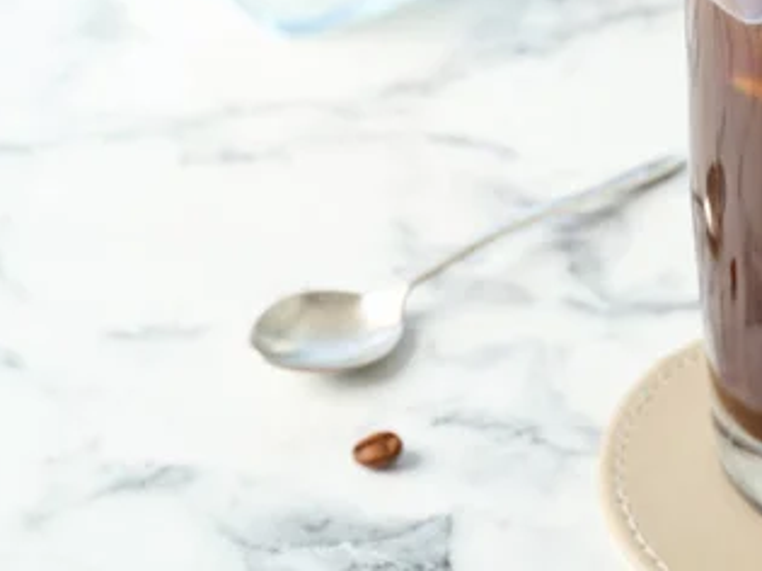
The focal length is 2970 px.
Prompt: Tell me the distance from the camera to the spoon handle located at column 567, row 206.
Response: 717 millimeters

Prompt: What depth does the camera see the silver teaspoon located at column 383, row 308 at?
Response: 681 millimeters

